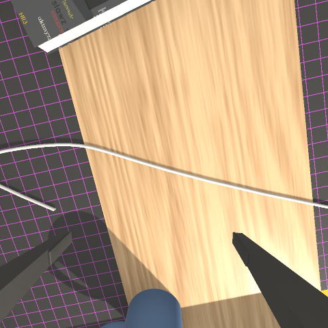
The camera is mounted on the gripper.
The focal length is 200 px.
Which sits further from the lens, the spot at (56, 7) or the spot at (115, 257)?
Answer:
the spot at (115, 257)
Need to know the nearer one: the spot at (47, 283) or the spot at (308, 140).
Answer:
the spot at (308, 140)
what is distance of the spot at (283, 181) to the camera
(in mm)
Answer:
roughly 221 mm
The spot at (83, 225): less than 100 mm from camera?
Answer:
no
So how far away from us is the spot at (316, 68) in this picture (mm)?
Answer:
roughly 203 mm
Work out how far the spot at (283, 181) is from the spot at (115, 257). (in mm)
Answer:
roughly 216 mm
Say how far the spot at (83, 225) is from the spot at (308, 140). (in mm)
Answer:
roughly 272 mm
